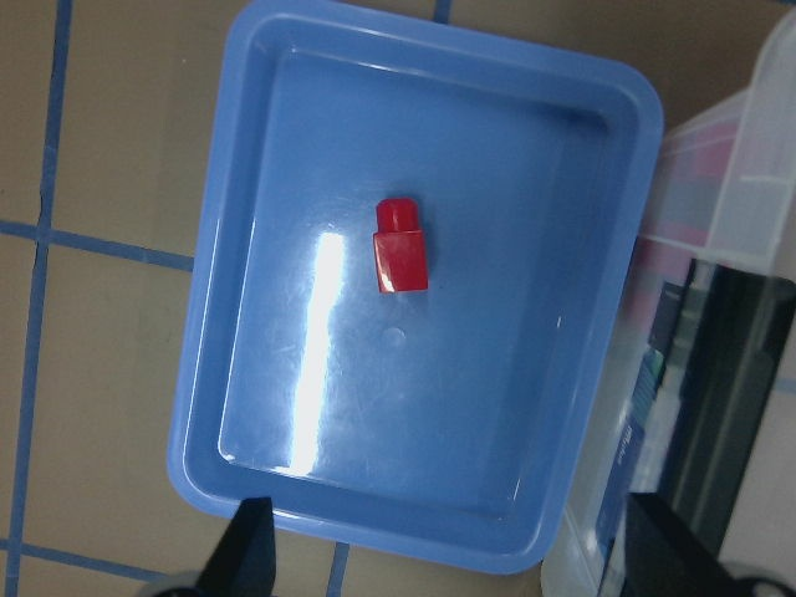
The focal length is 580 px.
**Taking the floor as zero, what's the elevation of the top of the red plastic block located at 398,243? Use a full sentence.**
Measured up from the floor, the highest point of the red plastic block located at 398,243 is at 1.2 in.

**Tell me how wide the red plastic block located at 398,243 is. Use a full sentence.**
For the red plastic block located at 398,243, the width is 1.2 in.

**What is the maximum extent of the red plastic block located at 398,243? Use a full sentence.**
The longest measurement of the red plastic block located at 398,243 is around 2.3 in.

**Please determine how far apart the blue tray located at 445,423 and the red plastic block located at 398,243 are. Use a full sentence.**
As the crow flies, the blue tray located at 445,423 to the red plastic block located at 398,243 is 5.3 in.

